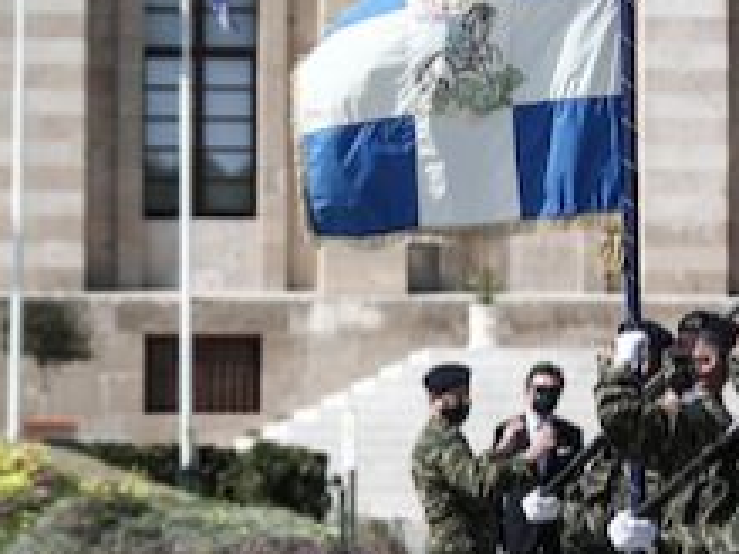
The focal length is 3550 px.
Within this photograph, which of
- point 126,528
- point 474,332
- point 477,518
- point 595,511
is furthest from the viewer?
point 474,332

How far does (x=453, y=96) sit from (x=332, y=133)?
0.74 metres

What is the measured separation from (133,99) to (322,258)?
3233mm

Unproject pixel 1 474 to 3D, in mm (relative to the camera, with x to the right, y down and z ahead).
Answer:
(-3740, 2012, 36313)

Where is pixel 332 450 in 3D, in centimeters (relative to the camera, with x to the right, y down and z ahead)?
(-44, 204, 4161)

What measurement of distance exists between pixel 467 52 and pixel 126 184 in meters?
30.2

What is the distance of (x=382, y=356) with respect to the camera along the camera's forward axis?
45.2 m

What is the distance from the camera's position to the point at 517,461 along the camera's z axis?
1770 centimetres

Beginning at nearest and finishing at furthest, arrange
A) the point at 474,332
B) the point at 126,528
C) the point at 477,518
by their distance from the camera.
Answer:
1. the point at 477,518
2. the point at 126,528
3. the point at 474,332

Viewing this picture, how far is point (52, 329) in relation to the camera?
1764 inches

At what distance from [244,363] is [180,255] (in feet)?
5.29

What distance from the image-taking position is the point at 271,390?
45.3 metres

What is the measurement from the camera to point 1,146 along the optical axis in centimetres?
4590

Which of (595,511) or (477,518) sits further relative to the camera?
(477,518)

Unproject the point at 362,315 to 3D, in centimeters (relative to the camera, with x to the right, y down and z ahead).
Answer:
(-9, 50, 4537)

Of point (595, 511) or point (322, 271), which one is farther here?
point (322, 271)

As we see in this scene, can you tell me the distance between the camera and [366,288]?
45.6m

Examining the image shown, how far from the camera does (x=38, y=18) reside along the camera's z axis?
151ft

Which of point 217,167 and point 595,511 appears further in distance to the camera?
point 217,167

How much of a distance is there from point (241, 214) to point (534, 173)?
101 feet

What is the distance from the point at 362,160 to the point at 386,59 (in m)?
0.49

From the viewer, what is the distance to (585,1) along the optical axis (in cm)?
1631

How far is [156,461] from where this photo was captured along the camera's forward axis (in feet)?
133
